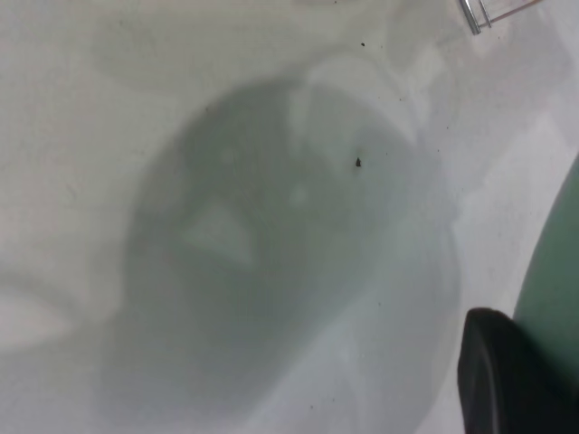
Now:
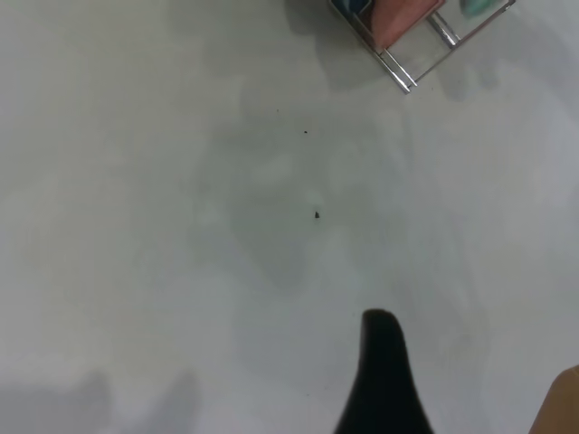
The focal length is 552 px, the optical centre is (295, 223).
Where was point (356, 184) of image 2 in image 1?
[408, 131]
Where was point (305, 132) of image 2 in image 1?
[362, 43]
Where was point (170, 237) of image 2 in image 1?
[166, 141]
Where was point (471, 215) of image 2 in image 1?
[514, 202]
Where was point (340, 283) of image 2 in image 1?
[371, 257]
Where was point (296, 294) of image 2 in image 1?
[318, 262]
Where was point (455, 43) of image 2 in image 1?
out of view
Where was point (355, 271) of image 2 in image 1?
[390, 245]
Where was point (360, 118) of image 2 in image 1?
[424, 46]
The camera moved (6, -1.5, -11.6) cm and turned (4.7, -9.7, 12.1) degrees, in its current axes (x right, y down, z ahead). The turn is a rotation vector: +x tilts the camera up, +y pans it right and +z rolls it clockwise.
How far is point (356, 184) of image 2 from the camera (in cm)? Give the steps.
Match in image 1: (408, 131)
Lens distortion: small
Corrected for the turn = (408, 131) rotated by (-4.7, 9.7, -12.1) degrees = (489, 141)
Disparity in x = 489 - 356 = 133 px
Pixels from centre = 489 - 295 = 194 px
Depth = (focal length * move right - pixels from centre * move ahead) / disparity = (552 * 6 - 194 * (-11.6)) / 133 = (3312 - (-2250.4)) / 133 = 5562.4 / 133 = 41.8 cm
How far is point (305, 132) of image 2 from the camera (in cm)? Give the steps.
Match in image 1: (362, 43)
Lens distortion: small
Corrected for the turn = (362, 43) rotated by (-4.7, 9.7, -12.1) degrees = (421, 67)
Disparity in x = 421 - 305 = 116 px
Pixels from centre = 421 - 295 = 126 px
Depth = (focal length * move right - pixels from centre * move ahead) / disparity = (552 * 6 - 126 * (-11.6)) / 116 = (3312 - (-1461.6)) / 116 = 4773.6 / 116 = 41.2 cm
